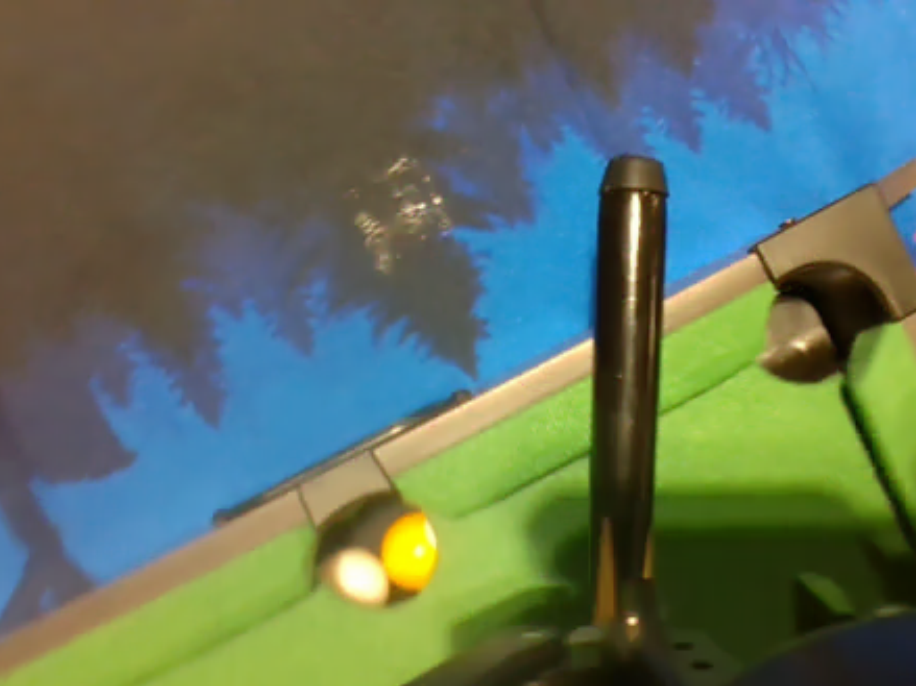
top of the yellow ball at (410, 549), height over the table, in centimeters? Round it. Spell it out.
five centimetres
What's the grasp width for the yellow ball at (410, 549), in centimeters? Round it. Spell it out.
two centimetres
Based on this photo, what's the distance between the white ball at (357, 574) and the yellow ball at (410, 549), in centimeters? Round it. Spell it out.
two centimetres
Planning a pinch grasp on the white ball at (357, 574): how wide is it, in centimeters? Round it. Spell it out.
two centimetres
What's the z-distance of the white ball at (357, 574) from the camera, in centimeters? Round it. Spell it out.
twenty-nine centimetres
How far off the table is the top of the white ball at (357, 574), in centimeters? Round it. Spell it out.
five centimetres
